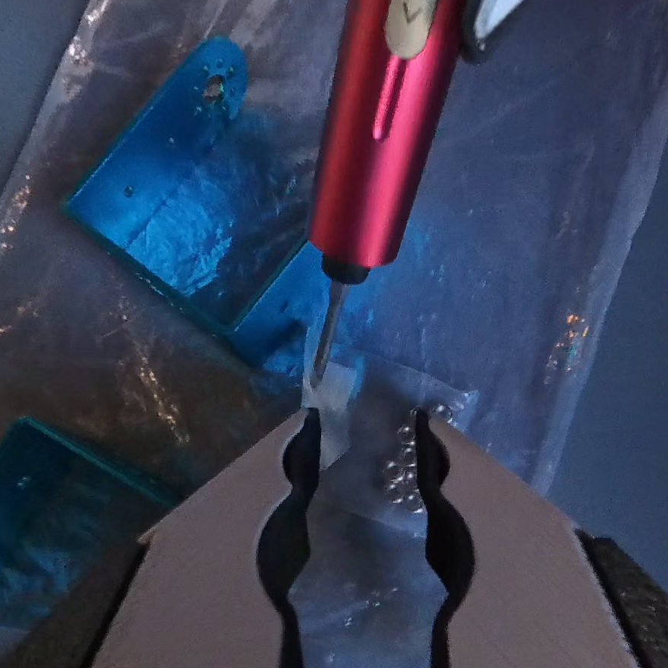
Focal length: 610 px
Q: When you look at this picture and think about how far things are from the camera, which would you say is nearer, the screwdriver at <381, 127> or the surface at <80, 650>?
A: The surface at <80, 650> is closest.
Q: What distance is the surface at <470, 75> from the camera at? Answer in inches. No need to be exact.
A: Somewhere near 8 in.
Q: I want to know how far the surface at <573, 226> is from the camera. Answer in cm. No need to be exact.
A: It's roughly 17 cm from the lens.
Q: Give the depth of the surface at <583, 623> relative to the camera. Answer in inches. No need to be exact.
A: Its depth is about 3 in.
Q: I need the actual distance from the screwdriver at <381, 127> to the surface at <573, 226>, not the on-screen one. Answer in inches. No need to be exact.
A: 3 in
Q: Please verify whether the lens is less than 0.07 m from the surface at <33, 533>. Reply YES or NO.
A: NO
